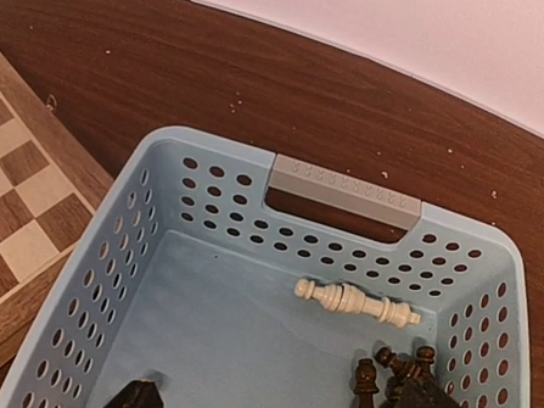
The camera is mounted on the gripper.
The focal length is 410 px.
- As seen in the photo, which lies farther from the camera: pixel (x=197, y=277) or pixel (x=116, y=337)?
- Pixel (x=197, y=277).
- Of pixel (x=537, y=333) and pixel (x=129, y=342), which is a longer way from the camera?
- Pixel (x=537, y=333).
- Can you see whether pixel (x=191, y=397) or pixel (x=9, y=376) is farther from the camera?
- Pixel (x=191, y=397).
